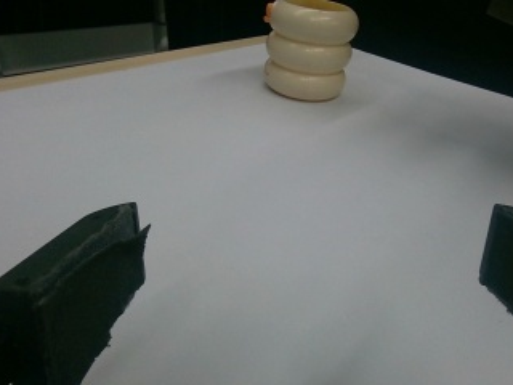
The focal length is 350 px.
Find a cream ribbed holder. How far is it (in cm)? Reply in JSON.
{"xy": [315, 24], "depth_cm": 35.7}
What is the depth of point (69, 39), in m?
1.51
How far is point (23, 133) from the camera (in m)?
0.29
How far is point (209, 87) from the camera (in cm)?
41.3
